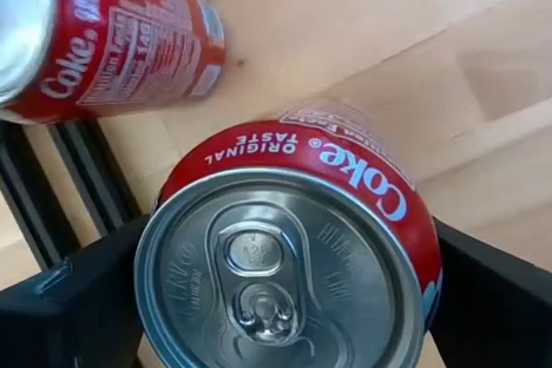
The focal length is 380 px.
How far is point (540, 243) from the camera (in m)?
0.171
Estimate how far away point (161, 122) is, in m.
0.213
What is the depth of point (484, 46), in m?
0.161
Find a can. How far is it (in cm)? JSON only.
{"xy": [289, 263], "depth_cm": 6.3}
